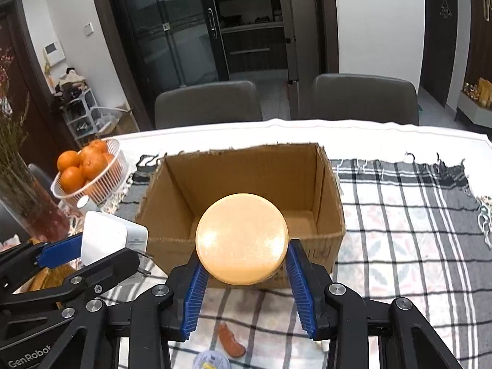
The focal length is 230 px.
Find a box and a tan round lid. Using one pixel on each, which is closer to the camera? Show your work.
Box: pixel (244, 176), depth ≈ 35.2 cm
Tan round lid: pixel (242, 238), depth ≈ 9.3 cm
Compare the depths: 9.3 < 35.2
Closer: tan round lid
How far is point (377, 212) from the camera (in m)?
0.375
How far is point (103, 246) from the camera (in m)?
0.133
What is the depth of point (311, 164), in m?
0.324
